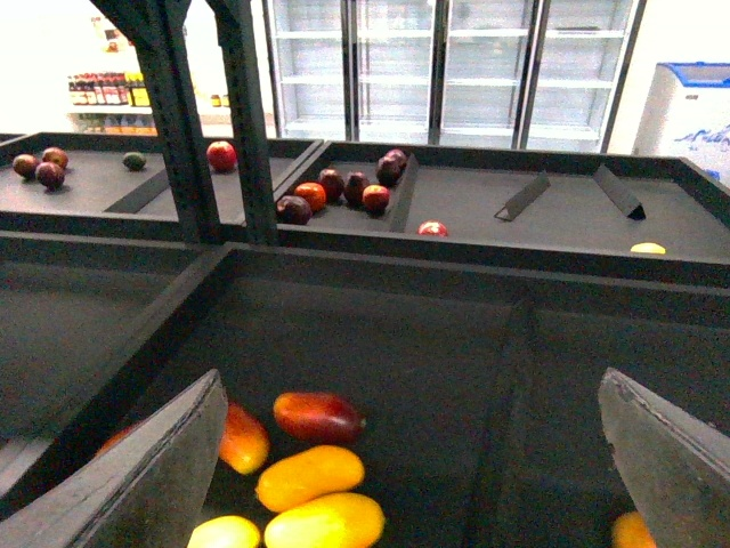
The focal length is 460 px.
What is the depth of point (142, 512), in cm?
6.9
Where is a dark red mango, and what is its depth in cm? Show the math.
Pixel: (318, 417)
Edges: (274, 417), (362, 417)
Span in pixels = 362 − 274 = 88 px
Physical span ≈ 11.2 cm
Depth = focal length × physical span ÷ span in pixels = 460 × 11.2 ÷ 88 = 58.5 cm
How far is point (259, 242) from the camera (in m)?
0.933
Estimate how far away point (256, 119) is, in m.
0.821
